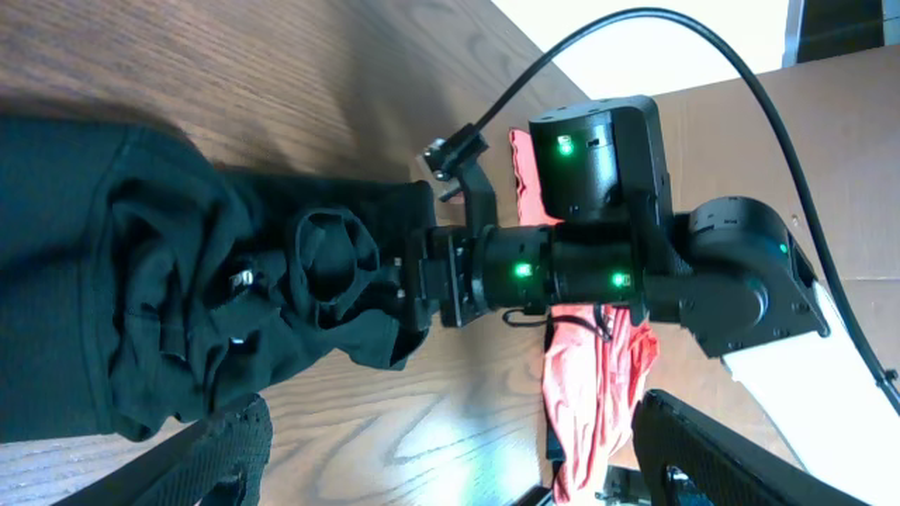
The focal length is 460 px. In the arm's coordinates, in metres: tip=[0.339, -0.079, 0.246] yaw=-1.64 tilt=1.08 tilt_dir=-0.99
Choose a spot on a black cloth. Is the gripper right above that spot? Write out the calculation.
Black cloth: at (194, 274)
Going straight down, the gripper lands at: (57, 346)
Gap right in the picture ~ 0.058 m
Gap up in the picture ~ 0.038 m
Picture right, in the arm's axes = (cos(yaw), sin(yaw)) = (cos(-1.64), sin(-1.64)) = (-0.069, -0.998)
Picture up, in the arm's axes = (-sin(yaw), cos(yaw)) = (0.998, -0.069)
Move = gap right * picture right + gap up * picture up = 0.058 * (-0.069, -0.998) + 0.038 * (0.998, -0.069) = (0.034, -0.061) m
New position = tip + move = (0.339, -0.079) + (0.034, -0.061) = (0.373, -0.140) m
Length of the move = sqrt(0.034**2 + (-0.061)**2) = 0.070 m
Lined up (within 0.02 m)? 0.070 >= 0.02, so no
